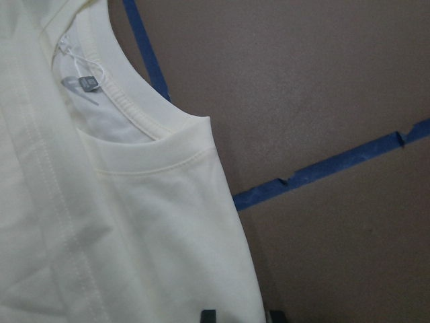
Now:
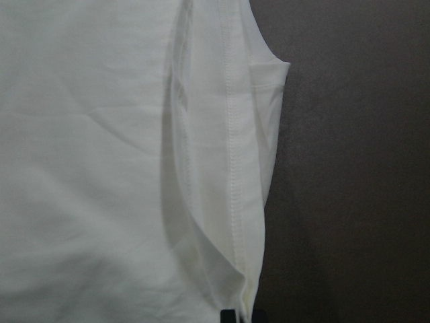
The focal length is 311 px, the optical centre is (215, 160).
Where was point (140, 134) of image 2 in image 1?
out of view
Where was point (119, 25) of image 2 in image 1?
out of view
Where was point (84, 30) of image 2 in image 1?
out of view
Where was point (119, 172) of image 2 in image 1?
out of view
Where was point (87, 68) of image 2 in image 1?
out of view
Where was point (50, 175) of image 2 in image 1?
out of view
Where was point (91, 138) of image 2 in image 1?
out of view
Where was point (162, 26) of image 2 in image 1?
out of view
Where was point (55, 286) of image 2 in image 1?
out of view
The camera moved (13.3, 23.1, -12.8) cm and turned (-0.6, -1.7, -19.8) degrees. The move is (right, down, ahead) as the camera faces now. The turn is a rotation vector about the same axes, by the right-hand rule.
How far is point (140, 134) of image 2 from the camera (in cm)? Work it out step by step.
Match in image 1: out of view, so can't triangulate
Depth by eye: about 22.5 cm
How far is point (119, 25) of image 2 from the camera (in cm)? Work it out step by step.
Match in image 1: out of view, so can't triangulate
Depth by eye: about 27.0 cm
